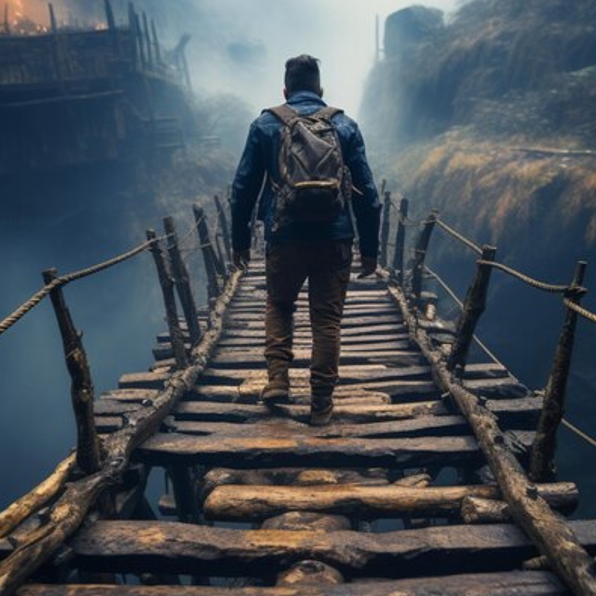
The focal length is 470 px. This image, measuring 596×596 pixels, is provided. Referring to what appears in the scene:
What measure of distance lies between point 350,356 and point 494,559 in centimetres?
287

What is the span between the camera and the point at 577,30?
15230 mm

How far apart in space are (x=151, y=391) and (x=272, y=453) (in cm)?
149

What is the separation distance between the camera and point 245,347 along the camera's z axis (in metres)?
5.40

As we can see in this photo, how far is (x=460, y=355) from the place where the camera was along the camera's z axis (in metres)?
4.02

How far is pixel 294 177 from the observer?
3.01 meters

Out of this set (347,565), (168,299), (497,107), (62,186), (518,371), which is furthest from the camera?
(62,186)

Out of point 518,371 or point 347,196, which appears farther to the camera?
point 518,371

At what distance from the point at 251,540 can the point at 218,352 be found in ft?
10.3

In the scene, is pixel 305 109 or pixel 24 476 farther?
pixel 24 476

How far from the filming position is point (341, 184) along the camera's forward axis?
3119mm

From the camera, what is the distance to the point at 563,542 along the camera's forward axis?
193cm

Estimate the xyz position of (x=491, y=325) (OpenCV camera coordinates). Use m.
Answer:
(5.57, 0.81, 13.29)

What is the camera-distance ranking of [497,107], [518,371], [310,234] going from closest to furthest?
[310,234]
[518,371]
[497,107]

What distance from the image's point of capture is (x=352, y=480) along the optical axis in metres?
2.94

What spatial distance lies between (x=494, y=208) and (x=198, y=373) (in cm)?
912

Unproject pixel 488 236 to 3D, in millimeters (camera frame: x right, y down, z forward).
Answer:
(4602, -1471, 11289)

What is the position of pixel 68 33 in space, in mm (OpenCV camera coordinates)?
(-7824, -8967, 16648)

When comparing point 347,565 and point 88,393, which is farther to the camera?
point 88,393

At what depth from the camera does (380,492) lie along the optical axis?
8.55ft

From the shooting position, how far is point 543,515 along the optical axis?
2.13 metres

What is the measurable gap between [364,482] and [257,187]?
2.15 metres

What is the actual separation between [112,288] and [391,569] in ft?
60.7
